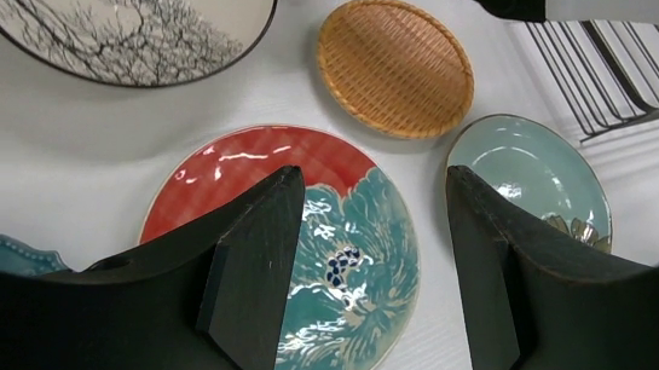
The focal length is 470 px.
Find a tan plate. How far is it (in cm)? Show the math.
Position in the image: (396, 69)
Edge pixels: (320, 30), (469, 105)
Span in pixels = sqrt((469 - 320)^2 + (105 - 30)^2) = 167 px
Physical span: about 17.5 cm
Distance = focal length * physical span / span in pixels = 470 * 17.5 / 167 = 49.3 cm
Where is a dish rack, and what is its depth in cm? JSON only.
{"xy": [582, 53], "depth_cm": 66.1}
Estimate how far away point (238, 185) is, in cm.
38.1
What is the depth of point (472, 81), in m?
0.524
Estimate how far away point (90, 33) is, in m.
0.320
